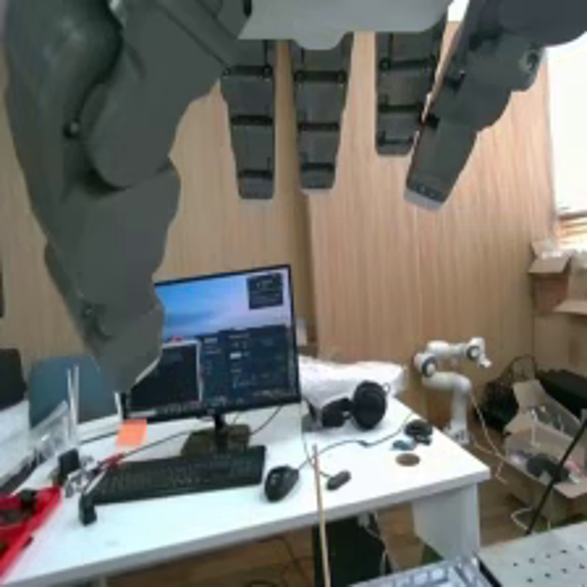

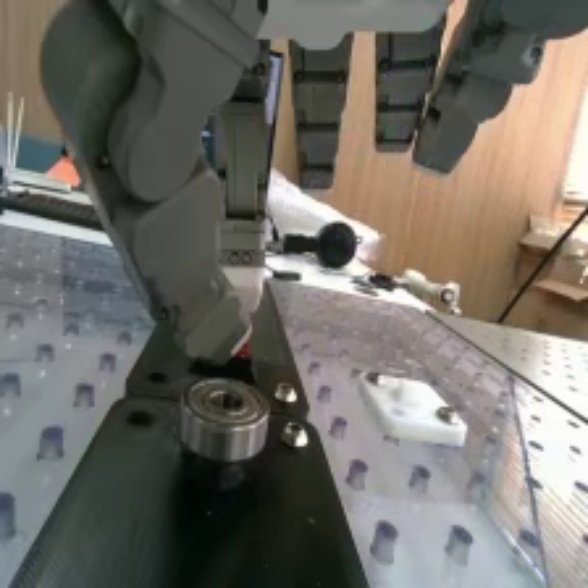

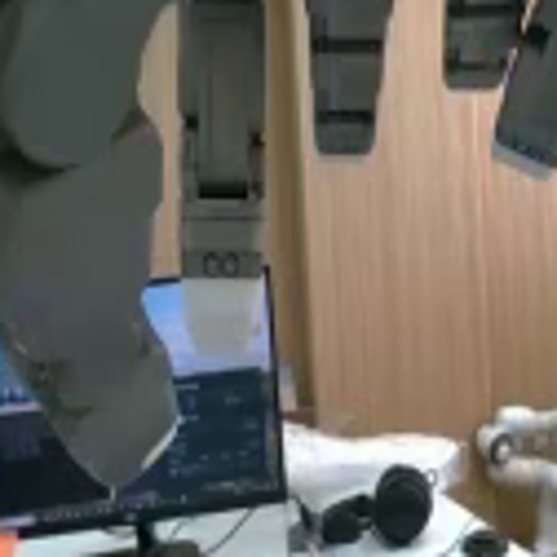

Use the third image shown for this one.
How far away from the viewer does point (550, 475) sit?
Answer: Around 2.47 m.
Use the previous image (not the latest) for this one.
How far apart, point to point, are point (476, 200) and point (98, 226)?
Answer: Close to 2.76 m.
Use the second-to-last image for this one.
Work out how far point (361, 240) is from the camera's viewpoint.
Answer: Somewhere near 1.10 m.
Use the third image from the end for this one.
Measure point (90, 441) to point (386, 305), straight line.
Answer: roughly 2.08 m
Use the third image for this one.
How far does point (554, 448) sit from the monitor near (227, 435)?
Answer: They're about 2.29 m apart.
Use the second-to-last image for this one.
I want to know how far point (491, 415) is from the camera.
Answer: Around 0.19 m.
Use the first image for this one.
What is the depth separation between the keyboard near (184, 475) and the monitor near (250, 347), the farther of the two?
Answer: Close to 0.19 m.
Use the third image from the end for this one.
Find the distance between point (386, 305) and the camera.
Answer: Estimated at 2.75 m.
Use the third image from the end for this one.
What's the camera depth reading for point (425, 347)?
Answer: I'd say 2.81 m.
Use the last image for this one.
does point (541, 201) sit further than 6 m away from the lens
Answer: No
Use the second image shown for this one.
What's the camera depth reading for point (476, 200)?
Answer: 2.80 m, roughly.
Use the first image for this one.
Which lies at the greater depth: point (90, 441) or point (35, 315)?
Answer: I'd go with point (35, 315).
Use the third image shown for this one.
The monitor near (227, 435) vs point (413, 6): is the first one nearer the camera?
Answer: Yes
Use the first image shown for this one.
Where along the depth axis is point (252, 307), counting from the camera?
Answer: Around 1.12 m.
